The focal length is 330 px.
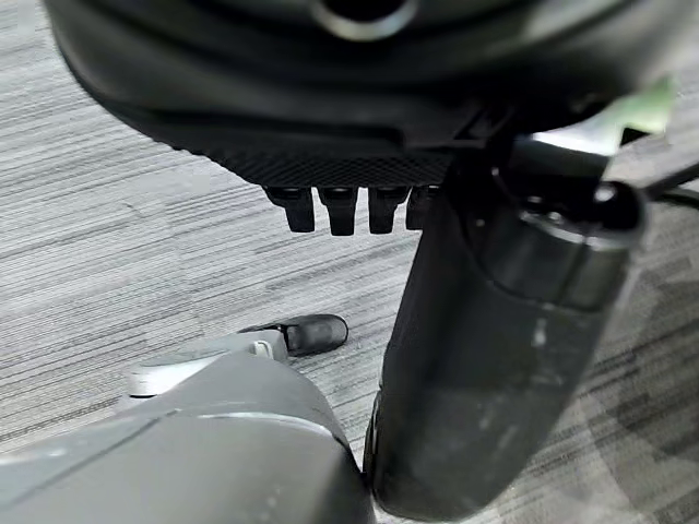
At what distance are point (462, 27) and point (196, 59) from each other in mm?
35

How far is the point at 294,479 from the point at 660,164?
968 millimetres

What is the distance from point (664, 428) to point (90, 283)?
1077mm

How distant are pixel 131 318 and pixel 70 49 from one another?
627 mm

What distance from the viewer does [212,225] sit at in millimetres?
591

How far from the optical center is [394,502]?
0.080m

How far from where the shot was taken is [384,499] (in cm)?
8.2

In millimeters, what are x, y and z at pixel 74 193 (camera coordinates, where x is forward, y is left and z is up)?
(572, 504, 144)

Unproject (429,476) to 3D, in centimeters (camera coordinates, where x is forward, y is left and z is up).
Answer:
(6.7, -1.3, -4.1)

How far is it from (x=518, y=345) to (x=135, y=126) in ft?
0.234

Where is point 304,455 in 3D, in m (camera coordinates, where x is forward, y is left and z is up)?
(0.092, 0.017, -0.050)

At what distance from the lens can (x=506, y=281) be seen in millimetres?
45

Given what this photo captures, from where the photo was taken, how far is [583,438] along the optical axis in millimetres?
609

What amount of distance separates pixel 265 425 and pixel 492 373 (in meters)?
0.076

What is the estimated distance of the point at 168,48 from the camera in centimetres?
4.3

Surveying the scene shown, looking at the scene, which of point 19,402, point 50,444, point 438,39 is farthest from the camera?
point 19,402

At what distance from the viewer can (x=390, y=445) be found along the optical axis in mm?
72

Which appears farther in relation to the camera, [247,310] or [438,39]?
[247,310]

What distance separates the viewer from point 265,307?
58.1 cm

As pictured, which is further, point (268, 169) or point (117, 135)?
point (117, 135)

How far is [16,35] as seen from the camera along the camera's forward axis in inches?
23.76

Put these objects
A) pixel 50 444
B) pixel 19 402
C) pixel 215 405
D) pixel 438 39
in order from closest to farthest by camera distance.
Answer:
pixel 438 39 < pixel 50 444 < pixel 215 405 < pixel 19 402

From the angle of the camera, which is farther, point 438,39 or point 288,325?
point 288,325
